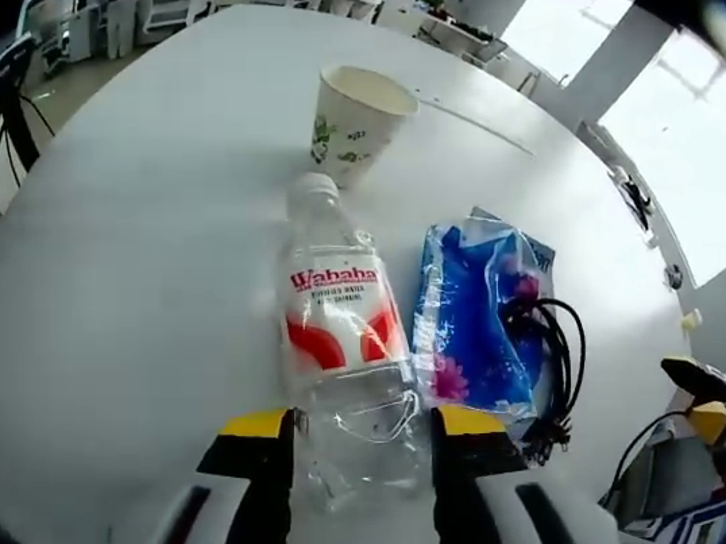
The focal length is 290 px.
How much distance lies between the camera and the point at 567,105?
3.860 ft

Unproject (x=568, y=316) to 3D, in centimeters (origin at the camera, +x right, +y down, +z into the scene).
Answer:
(22.5, 4.6, 24.8)

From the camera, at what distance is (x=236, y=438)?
76 millimetres

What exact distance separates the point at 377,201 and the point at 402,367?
149 mm

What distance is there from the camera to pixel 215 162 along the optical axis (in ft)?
0.628

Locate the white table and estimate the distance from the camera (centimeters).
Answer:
[126, 261], 13.4 centimeters

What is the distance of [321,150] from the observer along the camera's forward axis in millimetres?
191

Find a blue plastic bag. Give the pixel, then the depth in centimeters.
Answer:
(470, 321), 16.6 centimeters

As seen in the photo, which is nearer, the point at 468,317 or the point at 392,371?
the point at 392,371

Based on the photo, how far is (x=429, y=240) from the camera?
0.628 feet

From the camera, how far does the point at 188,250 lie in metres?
0.153

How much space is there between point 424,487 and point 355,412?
0.292 feet

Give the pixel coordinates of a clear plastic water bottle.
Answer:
[336, 317]

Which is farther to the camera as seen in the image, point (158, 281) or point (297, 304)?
point (158, 281)

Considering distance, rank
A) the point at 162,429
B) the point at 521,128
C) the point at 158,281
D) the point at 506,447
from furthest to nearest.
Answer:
the point at 521,128 → the point at 158,281 → the point at 162,429 → the point at 506,447

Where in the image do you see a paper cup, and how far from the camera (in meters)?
(358,119), 0.158 meters

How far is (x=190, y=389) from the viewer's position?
4.66 inches

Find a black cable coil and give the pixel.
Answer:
[551,355]

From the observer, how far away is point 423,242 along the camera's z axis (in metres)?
0.219

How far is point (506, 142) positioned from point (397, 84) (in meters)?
0.342

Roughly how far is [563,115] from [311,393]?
1947 millimetres

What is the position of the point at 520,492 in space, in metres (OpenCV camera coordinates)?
(0.037, 0.051, 0.044)
